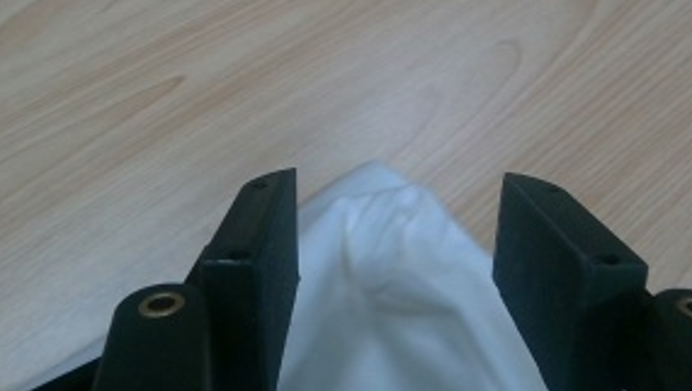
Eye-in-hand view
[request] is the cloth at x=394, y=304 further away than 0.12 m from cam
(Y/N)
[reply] Y
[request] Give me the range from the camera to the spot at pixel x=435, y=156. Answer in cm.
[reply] Approximately 18.5 cm.
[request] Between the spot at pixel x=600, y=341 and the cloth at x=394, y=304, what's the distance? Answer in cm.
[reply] approx 8.9 cm
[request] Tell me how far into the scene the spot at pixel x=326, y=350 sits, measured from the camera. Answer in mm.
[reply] Maybe 156 mm.
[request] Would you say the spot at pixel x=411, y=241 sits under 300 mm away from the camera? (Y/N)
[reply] Y
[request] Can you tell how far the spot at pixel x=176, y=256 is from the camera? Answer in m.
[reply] Around 0.166 m.
